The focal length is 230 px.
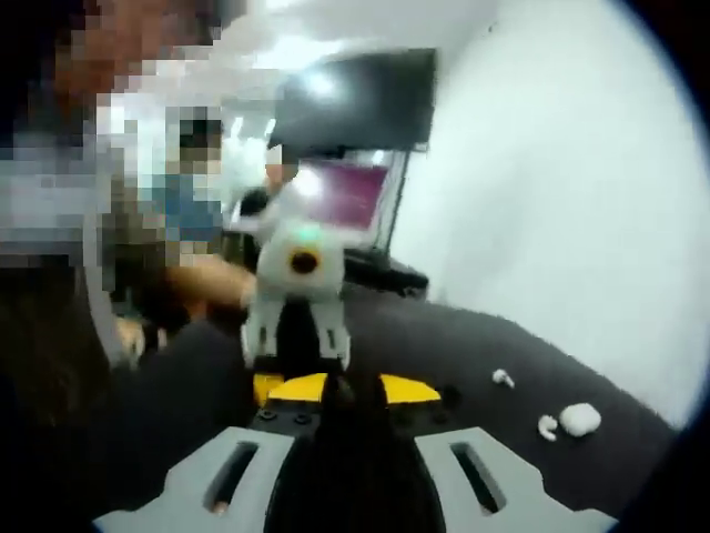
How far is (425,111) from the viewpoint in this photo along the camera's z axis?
482 millimetres

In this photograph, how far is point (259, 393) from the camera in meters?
0.130

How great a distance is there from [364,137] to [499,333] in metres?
0.609

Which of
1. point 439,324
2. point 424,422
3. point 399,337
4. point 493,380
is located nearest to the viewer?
point 424,422

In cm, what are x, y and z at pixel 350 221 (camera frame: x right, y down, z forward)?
(-1.5, -13.2, 65.6)

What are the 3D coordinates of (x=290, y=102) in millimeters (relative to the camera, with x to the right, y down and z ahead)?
(-253, -641, 720)

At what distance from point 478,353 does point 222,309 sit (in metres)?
0.387

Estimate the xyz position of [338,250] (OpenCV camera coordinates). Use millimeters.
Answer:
(-14, -15, 202)

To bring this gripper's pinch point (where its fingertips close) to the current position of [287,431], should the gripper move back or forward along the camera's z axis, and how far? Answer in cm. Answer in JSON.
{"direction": "back", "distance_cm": 7.1}

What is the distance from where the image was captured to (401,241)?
1.983m

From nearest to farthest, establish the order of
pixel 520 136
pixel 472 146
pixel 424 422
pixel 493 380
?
pixel 424 422, pixel 493 380, pixel 520 136, pixel 472 146

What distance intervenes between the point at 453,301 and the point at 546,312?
1.748ft

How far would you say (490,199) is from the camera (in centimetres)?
79.4

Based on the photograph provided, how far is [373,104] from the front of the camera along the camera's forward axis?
0.554 m

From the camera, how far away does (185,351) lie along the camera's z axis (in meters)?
0.172

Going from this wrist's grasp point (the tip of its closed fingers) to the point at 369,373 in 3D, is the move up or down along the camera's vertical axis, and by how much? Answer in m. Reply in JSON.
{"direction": "down", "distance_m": 0.055}

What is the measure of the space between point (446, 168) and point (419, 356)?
1307 millimetres

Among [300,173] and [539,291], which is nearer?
[539,291]

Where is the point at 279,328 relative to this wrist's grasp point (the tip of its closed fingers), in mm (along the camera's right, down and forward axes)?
(-73, -6, 52)

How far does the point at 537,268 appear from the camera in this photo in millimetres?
513

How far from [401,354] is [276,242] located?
208 millimetres

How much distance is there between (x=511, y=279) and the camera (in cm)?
62.2

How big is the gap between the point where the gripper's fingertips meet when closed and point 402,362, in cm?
15.6

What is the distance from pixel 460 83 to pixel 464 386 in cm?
170.1

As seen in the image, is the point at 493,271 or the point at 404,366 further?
the point at 493,271

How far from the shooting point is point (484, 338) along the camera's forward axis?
39.9cm

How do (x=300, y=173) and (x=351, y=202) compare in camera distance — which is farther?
(x=300, y=173)
